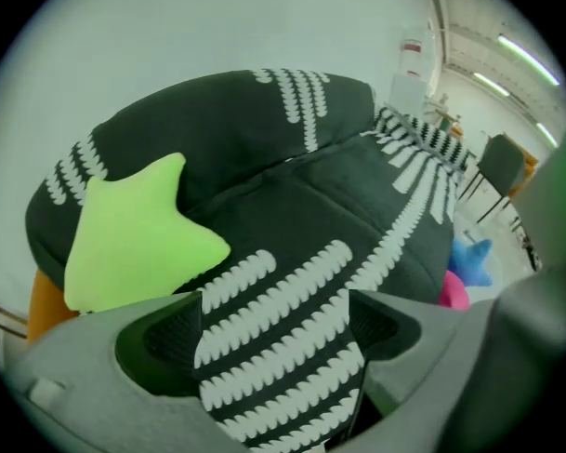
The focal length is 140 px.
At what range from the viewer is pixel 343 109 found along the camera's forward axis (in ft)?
1.470

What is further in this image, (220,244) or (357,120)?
(357,120)

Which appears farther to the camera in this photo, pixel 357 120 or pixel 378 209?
pixel 357 120

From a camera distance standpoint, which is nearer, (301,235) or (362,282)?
(362,282)

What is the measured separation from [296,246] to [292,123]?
1.222 ft

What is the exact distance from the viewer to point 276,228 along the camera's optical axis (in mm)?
264

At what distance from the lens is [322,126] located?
1.425 feet

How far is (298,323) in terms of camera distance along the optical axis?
0.169 meters

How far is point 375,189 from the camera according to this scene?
330 millimetres

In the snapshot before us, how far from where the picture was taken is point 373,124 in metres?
0.618

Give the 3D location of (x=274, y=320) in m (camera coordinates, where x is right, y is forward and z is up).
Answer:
(-0.011, 0.172, -0.129)

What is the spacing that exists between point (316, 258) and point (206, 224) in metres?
0.234

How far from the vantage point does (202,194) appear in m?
0.315

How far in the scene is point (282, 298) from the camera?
18.9 cm

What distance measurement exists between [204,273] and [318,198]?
0.918ft

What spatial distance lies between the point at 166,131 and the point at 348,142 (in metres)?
0.631

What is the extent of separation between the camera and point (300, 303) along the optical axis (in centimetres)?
18.4

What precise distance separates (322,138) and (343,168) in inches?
6.80

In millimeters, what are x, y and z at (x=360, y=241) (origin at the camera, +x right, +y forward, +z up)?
(143, 240, -28)

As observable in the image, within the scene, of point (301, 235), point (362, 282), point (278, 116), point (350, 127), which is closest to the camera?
point (362, 282)

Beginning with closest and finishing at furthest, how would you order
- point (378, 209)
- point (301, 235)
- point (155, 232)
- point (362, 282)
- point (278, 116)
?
point (155, 232) < point (362, 282) < point (301, 235) < point (378, 209) < point (278, 116)

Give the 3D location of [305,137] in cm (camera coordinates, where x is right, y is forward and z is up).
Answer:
(7.5, 41.9, 30.1)

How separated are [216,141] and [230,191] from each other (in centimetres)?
12.7
